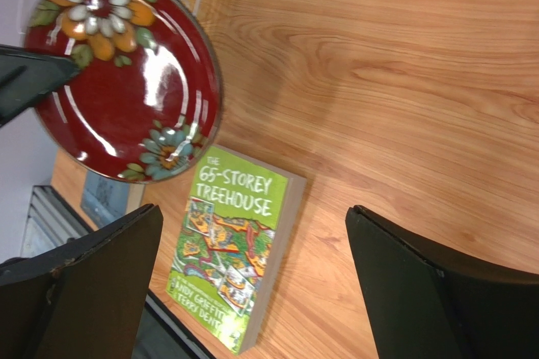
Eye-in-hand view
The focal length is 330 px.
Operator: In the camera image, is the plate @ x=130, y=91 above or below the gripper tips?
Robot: above
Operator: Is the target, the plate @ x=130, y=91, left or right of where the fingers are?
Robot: left
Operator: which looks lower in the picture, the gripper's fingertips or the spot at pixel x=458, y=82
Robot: the gripper's fingertips
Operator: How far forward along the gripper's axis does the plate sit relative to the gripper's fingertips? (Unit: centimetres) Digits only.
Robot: 13.0
